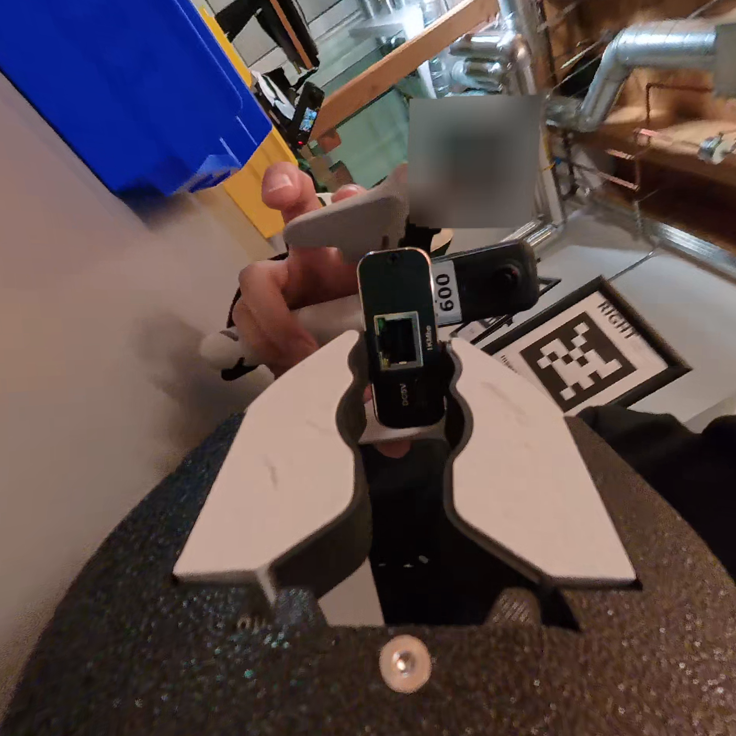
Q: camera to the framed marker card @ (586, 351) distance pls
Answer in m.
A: 0.76 m
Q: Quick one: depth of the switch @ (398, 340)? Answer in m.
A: 0.12 m
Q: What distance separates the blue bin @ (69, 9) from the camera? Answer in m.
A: 0.24 m
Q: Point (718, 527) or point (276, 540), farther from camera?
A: point (718, 527)
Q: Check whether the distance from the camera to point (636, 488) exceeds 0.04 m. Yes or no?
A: yes
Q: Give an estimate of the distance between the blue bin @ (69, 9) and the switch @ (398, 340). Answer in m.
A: 0.27 m
